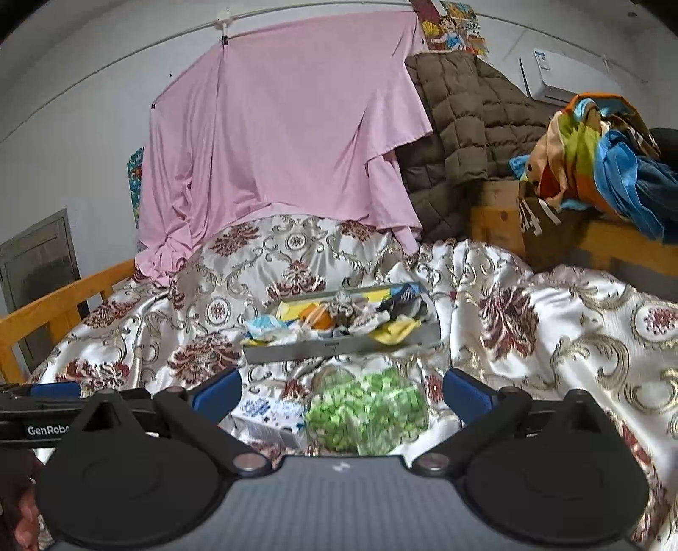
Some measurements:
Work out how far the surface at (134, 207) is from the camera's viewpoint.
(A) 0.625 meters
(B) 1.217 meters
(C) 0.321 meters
B
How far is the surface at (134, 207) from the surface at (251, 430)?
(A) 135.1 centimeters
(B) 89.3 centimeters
A
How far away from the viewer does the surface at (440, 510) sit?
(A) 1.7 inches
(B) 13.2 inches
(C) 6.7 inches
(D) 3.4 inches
A
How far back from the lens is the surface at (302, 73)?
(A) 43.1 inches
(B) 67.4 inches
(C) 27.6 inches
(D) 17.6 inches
A
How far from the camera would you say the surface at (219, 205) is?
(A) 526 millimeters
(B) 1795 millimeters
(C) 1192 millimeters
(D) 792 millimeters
C
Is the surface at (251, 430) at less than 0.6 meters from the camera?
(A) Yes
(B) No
A
